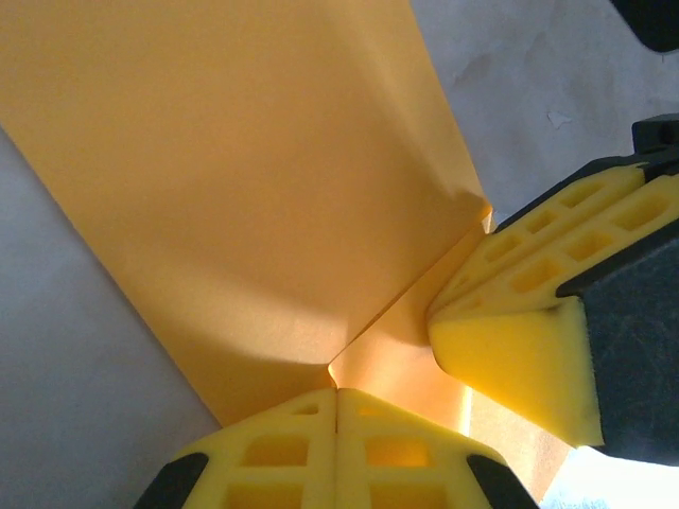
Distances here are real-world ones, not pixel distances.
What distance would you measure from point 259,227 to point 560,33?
14.6cm

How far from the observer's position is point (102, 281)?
0.07 metres

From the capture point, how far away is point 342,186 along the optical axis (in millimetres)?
99

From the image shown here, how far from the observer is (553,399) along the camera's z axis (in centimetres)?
8.4

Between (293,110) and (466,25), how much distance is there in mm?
71

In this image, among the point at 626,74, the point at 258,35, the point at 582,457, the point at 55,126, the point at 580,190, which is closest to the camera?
the point at 55,126

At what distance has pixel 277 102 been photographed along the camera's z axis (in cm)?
9.0

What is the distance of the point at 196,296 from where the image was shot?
0.263 feet

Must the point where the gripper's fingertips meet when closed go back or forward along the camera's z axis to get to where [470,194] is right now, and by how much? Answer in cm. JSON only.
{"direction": "forward", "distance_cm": 3.2}

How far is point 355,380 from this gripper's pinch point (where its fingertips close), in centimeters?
1.0

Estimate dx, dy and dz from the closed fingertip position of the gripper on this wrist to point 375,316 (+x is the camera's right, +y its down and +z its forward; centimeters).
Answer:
(1.0, -2.0, 1.0)

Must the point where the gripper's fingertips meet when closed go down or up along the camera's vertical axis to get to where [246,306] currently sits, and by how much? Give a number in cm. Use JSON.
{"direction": "up", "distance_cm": 2.4}

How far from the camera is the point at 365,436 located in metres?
0.07

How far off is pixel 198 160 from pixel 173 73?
0.055 ft

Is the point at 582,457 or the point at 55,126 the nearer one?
the point at 55,126

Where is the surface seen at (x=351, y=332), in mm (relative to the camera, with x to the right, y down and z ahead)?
(5, 18, 100)

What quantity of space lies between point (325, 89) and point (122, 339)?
69 millimetres

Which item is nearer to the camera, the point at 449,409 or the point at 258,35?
the point at 258,35

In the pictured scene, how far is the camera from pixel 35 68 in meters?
0.07

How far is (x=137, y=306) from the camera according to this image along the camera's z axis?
0.07 m

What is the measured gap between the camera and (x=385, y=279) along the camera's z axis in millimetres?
106

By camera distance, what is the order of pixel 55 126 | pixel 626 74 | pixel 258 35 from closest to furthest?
pixel 55 126 → pixel 258 35 → pixel 626 74

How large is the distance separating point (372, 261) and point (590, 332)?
0.05 m

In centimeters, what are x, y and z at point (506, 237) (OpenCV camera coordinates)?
(4.8, -0.6, 11.5)

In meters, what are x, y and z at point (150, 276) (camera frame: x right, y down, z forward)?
(-0.033, 0.003, 0.076)

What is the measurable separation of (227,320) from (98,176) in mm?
35
